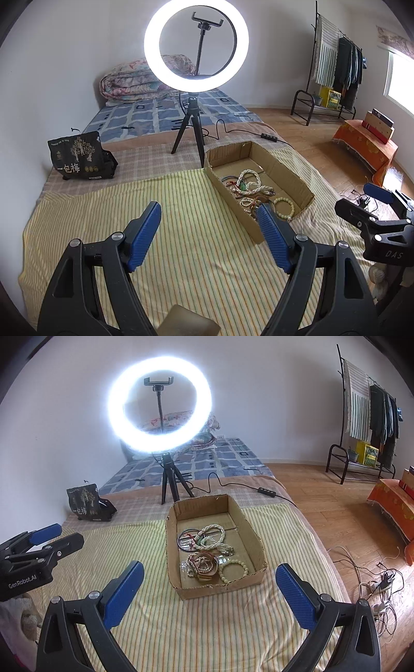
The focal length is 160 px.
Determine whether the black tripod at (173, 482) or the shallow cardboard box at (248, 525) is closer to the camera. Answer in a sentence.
Of the black tripod at (173, 482) and the shallow cardboard box at (248, 525), the camera is closer to the shallow cardboard box.
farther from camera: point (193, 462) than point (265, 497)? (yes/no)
yes
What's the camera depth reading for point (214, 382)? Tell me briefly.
The camera sees point (214, 382) at a depth of 1.183 m.
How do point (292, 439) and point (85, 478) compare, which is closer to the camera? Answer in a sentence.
Comparing how far point (292, 439) and point (85, 478) are from the camera, the nearer is point (85, 478).
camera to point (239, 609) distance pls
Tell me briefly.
The image puts point (239, 609) at a depth of 0.249 m.
